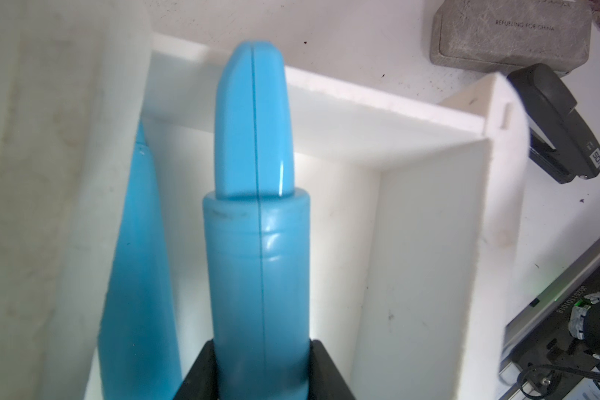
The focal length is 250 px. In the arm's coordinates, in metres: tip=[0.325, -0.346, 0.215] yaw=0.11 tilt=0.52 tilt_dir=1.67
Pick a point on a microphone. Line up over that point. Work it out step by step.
Microphone: at (256, 243)
Where the gripper would land: (265, 353)
Gap right in the picture ≈ -0.001 m
Gap up in the picture ≈ 0.041 m
Picture right, in the arm's axes = (cos(yaw), sin(yaw)) = (cos(0.11), sin(0.11)) = (0.994, 0.110)
Picture up, in the arm's axes = (-sin(yaw), cos(yaw)) = (-0.110, 0.994)
Move = gap right · picture right + gap up · picture up = -0.001 · (0.994, 0.110) + 0.041 · (-0.110, 0.994) = (-0.006, 0.041) m
New position = tip + move = (0.325, -0.346) + (-0.006, 0.041) = (0.319, -0.305) m
Length of the move = √((-0.006)² + 0.041²) = 0.041 m
Lined up before the move (within 0.02 m)? 0.041 ≥ 0.02, so no
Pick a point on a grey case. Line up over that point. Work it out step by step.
Grey case: at (509, 28)
Where the gripper would land: (265, 353)
Gap right in the picture ≈ 0.278 m
Gap up in the picture ≈ 0.252 m
Picture right, in the arm's axes = (cos(yaw), sin(yaw)) = (cos(0.11), sin(0.11)) = (0.994, 0.110)
Picture up, in the arm's axes = (-sin(yaw), cos(yaw)) = (-0.110, 0.994)
Move = gap right · picture right + gap up · picture up = 0.278 · (0.994, 0.110) + 0.252 · (-0.110, 0.994) = (0.249, 0.281) m
New position = tip + move = (0.325, -0.346) + (0.249, 0.281) = (0.574, -0.065) m
Length of the move = √(0.249² + 0.281²) = 0.375 m
Lined up before the move (within 0.02 m)? 0.375 ≥ 0.02, so no
